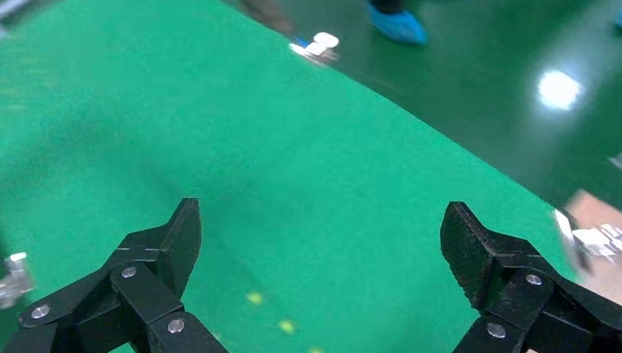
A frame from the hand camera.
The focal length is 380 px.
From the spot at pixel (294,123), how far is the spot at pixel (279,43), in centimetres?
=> Estimated: 18.5 centimeters.
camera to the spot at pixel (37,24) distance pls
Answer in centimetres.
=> 86.4 centimeters or so.
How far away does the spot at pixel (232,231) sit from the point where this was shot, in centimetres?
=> It's 53.5 centimeters away.
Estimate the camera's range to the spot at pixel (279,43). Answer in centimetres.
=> It's 69.3 centimeters away.
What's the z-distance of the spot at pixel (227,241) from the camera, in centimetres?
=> Roughly 52.9 centimeters from the viewpoint.
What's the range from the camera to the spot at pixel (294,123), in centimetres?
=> Depth: 60.0 centimeters.
